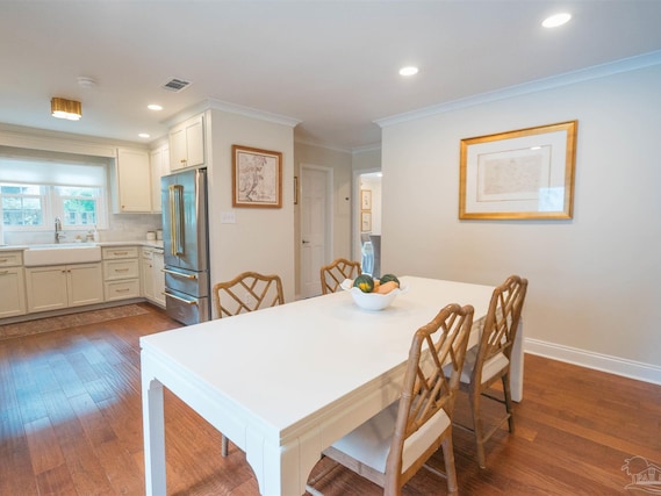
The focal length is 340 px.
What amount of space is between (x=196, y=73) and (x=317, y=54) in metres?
0.99

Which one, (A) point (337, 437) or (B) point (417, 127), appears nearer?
(A) point (337, 437)

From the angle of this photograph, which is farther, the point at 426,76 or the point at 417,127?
the point at 417,127

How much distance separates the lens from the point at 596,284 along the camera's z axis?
2.72m

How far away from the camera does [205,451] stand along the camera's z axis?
1746 millimetres

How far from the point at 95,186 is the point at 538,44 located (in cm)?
535

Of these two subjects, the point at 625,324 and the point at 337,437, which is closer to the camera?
the point at 337,437

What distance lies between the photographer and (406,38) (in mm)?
2117

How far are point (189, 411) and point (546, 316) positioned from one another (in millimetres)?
2906

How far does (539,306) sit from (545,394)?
2.84 ft

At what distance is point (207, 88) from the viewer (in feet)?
9.38

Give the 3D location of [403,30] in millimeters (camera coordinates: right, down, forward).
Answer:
(428, -1290, 2030)

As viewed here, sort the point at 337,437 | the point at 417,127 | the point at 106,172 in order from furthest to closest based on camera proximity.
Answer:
1. the point at 106,172
2. the point at 417,127
3. the point at 337,437

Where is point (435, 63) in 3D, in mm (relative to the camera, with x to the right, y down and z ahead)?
(744, -1328, 2468)

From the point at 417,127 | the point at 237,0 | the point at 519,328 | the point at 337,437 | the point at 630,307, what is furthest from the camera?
the point at 417,127

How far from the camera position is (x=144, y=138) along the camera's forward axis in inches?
183

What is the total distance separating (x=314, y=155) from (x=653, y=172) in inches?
143

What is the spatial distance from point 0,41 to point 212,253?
6.75ft

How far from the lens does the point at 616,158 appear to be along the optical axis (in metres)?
2.60

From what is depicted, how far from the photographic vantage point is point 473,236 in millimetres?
3309

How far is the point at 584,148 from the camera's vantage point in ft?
8.88

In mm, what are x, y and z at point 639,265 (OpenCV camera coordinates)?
(2228, 127, 2558)

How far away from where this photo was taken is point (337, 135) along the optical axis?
4.56 m
